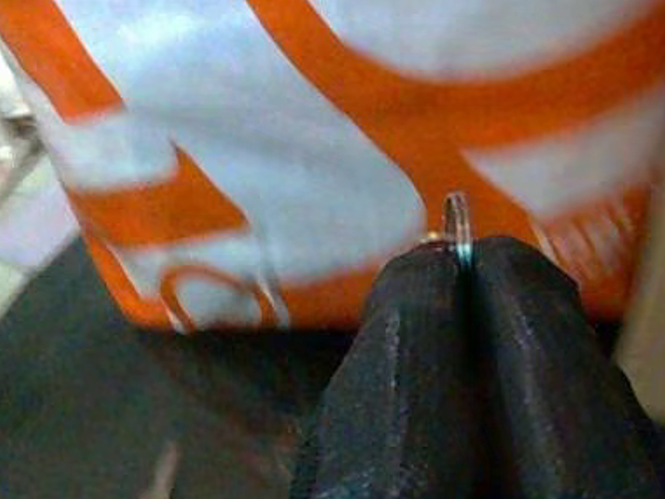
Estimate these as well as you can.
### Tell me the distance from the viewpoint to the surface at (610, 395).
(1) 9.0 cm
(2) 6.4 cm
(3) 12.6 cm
2

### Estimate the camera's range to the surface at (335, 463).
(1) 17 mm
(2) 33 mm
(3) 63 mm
3

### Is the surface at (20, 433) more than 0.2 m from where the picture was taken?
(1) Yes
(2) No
1

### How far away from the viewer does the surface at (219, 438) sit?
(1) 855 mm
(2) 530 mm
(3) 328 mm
3

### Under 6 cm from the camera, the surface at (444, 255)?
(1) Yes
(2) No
2

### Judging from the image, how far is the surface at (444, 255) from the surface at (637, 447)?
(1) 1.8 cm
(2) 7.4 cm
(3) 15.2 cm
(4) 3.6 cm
4

